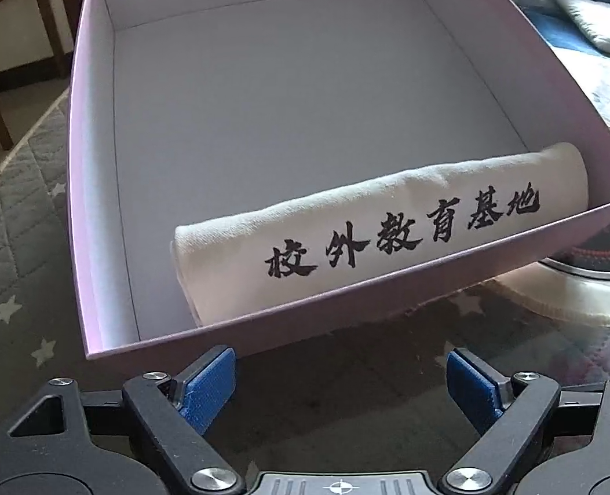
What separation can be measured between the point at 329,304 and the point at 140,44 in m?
0.332

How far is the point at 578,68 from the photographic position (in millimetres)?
531

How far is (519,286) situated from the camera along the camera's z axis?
295mm

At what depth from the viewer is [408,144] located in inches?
13.48

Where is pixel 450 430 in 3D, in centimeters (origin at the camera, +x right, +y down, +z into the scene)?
(8.5, 10.9, 23.1)

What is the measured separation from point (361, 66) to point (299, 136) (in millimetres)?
102

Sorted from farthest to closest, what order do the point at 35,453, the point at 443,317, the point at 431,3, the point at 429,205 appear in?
the point at 431,3 > the point at 443,317 > the point at 429,205 > the point at 35,453

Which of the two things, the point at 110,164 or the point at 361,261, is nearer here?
the point at 361,261

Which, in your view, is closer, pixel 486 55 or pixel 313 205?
pixel 313 205

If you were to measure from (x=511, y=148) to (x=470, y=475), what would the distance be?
351 mm

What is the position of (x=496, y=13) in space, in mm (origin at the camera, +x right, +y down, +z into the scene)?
(170, -215, 326)

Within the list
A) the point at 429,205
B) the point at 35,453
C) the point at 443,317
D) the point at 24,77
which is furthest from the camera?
the point at 24,77

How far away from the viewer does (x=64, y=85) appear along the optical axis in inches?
87.33

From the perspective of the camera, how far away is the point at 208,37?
1.242 feet

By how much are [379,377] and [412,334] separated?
3.8cm

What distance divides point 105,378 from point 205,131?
20.2 cm

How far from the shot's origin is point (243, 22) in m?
0.389

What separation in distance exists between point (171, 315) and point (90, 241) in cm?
7.8

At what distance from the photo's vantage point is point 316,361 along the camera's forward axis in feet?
0.880

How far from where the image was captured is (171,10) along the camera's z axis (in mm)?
382

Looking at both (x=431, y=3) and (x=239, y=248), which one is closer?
(x=239, y=248)

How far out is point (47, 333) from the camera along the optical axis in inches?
11.10

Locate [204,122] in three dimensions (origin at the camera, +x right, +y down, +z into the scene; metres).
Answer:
(-0.083, -0.102, 0.338)
